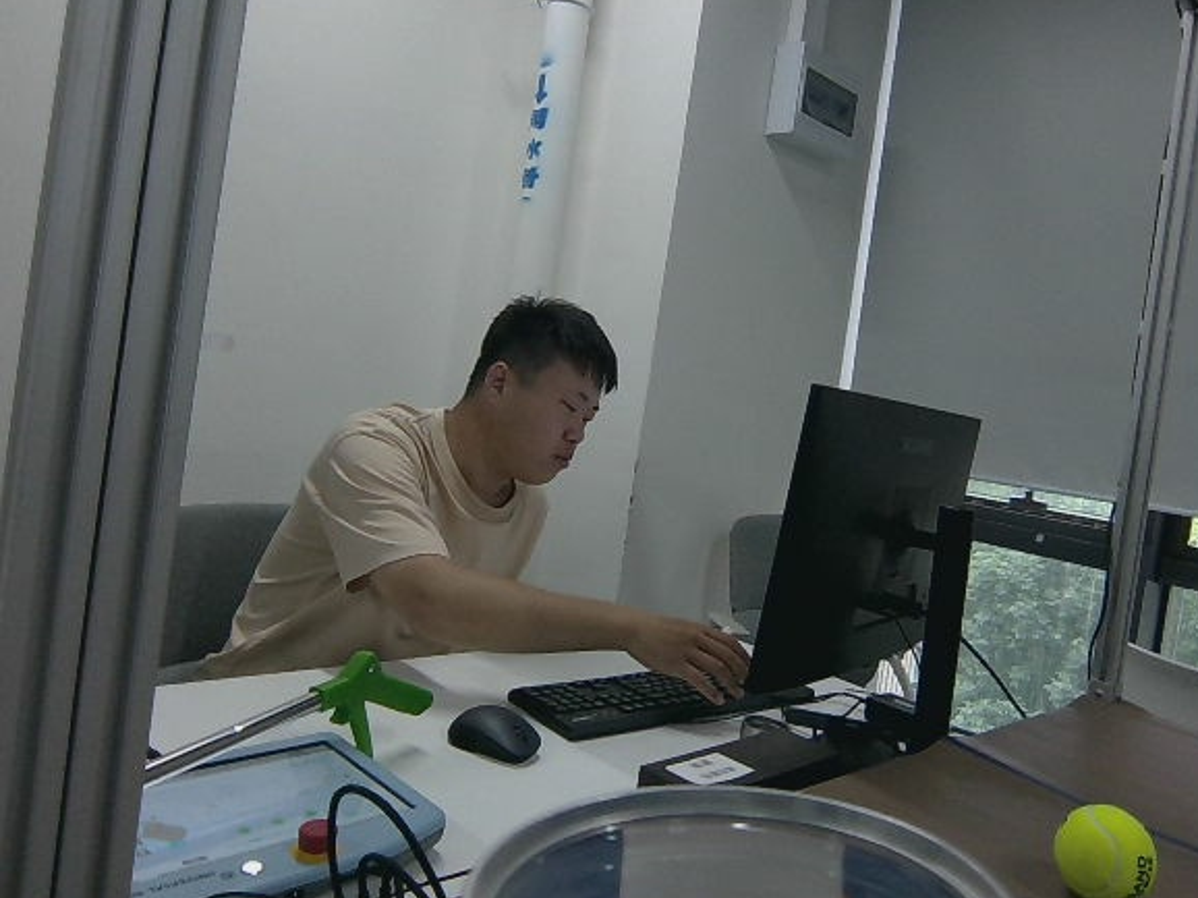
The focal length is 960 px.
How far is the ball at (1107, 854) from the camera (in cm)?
64.0
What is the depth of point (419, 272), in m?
2.591
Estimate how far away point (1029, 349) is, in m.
2.533
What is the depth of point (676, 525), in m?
2.465
